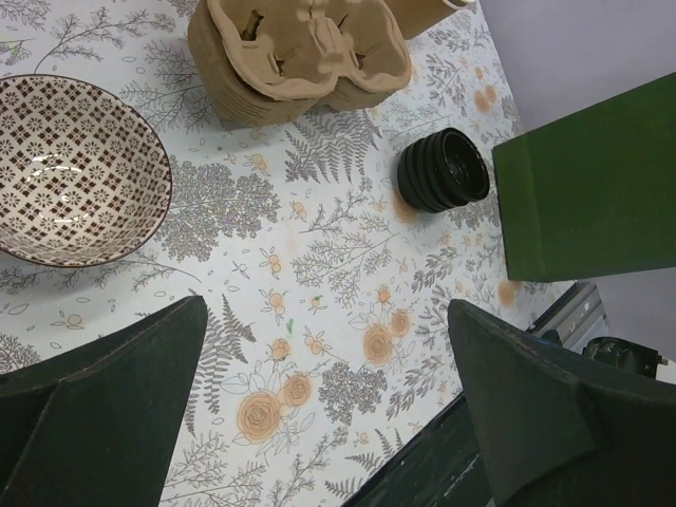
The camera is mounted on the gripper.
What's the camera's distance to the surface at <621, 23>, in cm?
61.7 cm.
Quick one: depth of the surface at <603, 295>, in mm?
763 mm.
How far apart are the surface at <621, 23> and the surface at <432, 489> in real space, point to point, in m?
0.707 m.
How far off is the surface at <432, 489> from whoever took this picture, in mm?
443 mm.
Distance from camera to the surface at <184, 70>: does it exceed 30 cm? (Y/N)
Y.
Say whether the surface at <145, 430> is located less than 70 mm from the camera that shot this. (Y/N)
N.
